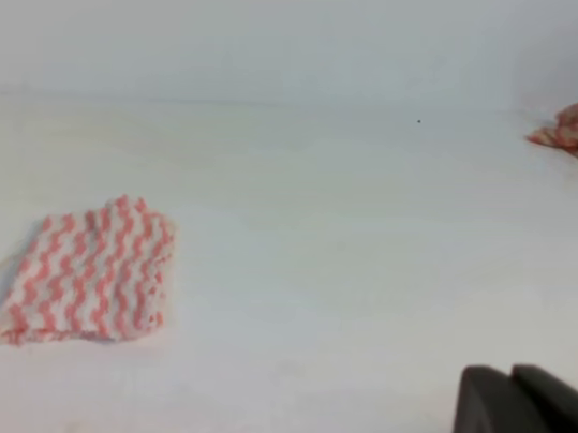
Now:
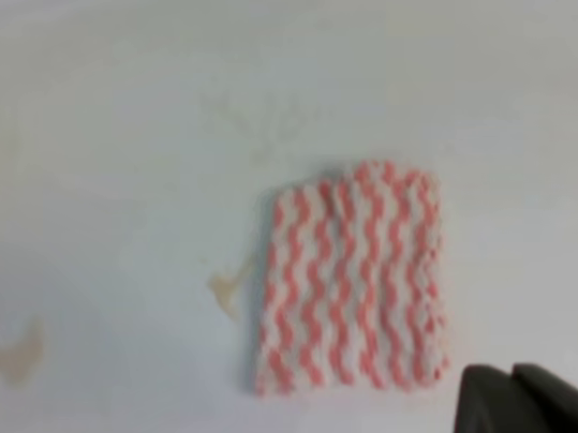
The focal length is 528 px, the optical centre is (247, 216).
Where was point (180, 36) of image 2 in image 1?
out of view
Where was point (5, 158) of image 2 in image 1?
out of view
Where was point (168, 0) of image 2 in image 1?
out of view
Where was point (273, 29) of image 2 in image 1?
out of view
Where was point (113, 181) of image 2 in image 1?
out of view
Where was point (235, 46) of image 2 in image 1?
out of view
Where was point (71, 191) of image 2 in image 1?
out of view
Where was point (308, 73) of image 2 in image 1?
out of view
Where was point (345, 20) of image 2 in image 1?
out of view
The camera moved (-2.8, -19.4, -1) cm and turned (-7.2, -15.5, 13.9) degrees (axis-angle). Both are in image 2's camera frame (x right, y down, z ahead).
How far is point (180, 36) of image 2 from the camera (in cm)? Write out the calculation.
Match in image 1: out of view, so can't triangulate
Depth ≈ 49.3 cm
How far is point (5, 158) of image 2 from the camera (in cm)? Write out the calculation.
Match in image 1: out of view, so can't triangulate
Depth ≈ 48.1 cm
